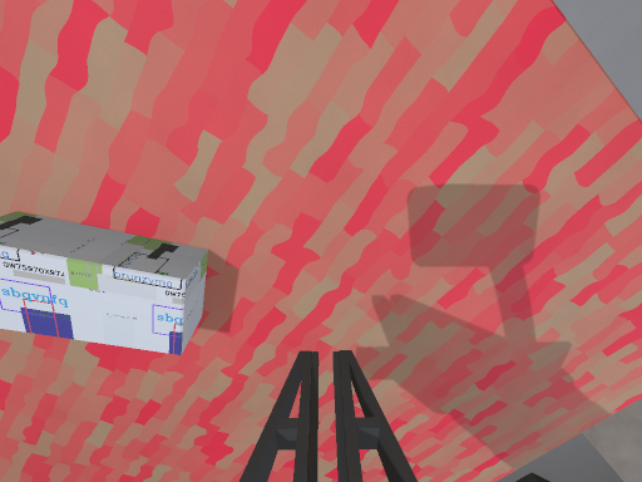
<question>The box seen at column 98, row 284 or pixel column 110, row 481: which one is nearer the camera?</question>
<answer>the box seen at column 98, row 284</answer>
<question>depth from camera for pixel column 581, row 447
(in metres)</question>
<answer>~1.392 m</answer>
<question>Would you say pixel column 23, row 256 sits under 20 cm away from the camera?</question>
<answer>yes</answer>
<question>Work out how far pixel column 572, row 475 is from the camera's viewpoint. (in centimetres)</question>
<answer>~150.2 cm</answer>
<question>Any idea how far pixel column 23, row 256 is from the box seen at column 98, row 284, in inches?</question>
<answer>~1.1 in</answer>
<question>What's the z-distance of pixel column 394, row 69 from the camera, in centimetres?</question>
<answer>~10.8 cm</answer>
